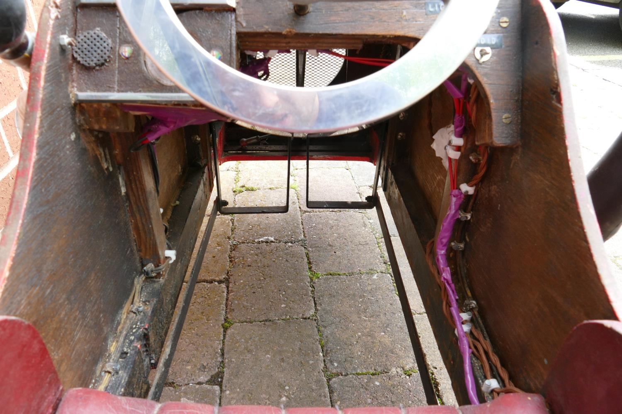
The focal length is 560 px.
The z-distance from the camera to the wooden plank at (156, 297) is 79.4 cm.
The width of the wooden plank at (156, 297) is 5.1 cm.
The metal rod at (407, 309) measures 1.4 cm across.
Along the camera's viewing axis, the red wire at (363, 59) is 84.3 cm out.
